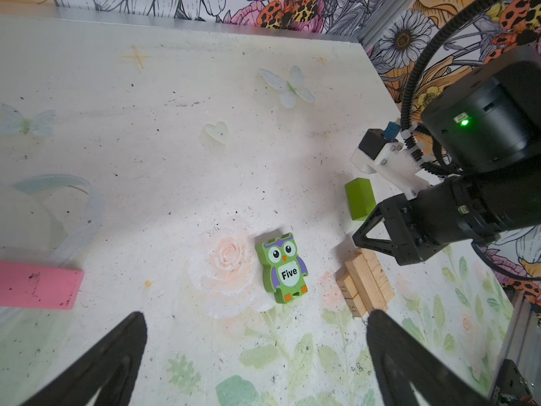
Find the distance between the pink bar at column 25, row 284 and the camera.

16.7 cm

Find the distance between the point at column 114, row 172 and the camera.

23.3 cm

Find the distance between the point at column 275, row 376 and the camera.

25.3 cm

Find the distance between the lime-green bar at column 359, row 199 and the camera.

37.6 cm

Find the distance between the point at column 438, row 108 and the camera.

18.7 cm

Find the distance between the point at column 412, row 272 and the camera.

41.9 cm

